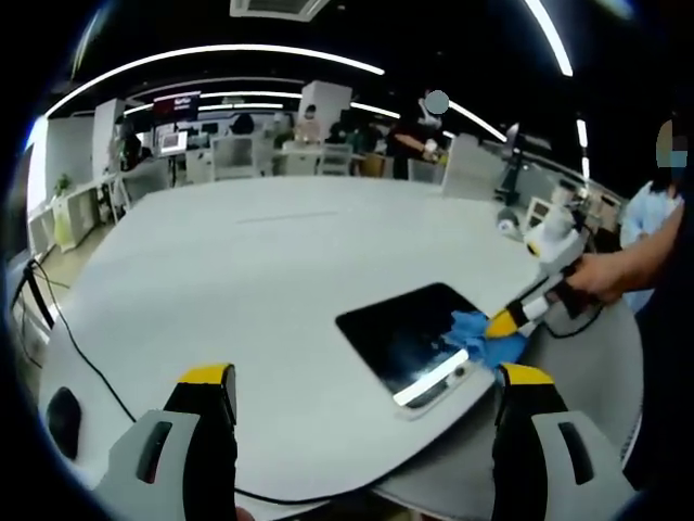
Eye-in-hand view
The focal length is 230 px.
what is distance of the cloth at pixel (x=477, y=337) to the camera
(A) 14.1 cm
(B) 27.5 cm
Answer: B
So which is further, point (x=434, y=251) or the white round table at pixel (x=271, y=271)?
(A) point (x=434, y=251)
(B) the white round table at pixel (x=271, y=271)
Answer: A
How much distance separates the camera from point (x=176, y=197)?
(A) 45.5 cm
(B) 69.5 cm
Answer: B
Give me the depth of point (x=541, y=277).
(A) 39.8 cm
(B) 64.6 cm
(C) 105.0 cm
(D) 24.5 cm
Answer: D
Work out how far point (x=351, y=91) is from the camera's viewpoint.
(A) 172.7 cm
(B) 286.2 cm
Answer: B
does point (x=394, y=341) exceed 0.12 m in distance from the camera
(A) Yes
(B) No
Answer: A
